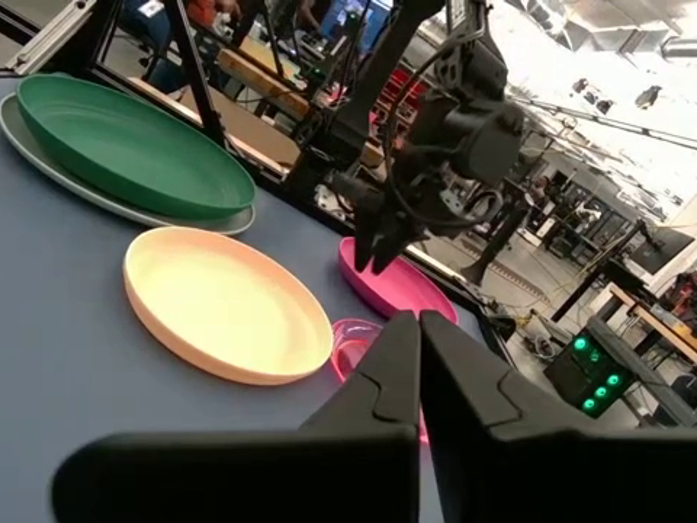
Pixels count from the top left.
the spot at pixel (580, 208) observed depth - 4329 millimetres
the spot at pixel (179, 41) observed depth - 648 millimetres
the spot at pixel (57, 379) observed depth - 257 millimetres
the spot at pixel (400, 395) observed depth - 67 millimetres
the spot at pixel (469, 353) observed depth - 80 millimetres
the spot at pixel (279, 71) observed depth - 1896 millimetres
